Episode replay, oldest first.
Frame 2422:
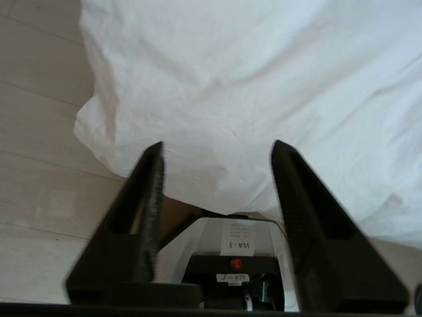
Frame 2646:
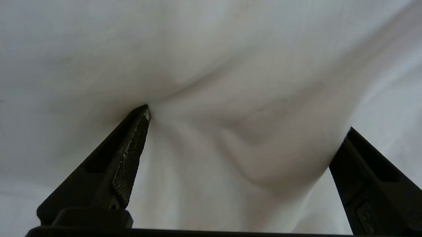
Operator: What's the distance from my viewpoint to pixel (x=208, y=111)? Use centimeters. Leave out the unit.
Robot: 12.9
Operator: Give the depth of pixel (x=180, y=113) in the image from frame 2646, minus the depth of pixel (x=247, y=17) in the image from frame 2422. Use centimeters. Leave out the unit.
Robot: -27.0
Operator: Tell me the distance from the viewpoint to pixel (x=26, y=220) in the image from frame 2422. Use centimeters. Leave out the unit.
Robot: 82.6
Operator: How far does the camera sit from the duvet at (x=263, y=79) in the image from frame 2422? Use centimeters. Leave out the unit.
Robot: 40.3
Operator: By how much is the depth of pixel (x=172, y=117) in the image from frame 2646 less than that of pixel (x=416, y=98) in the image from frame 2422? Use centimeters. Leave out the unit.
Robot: 39.7
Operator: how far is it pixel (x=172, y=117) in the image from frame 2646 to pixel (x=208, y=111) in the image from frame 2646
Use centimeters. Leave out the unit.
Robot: 2.4
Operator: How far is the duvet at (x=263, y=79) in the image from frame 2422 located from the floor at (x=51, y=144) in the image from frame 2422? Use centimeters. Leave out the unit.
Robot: 72.1
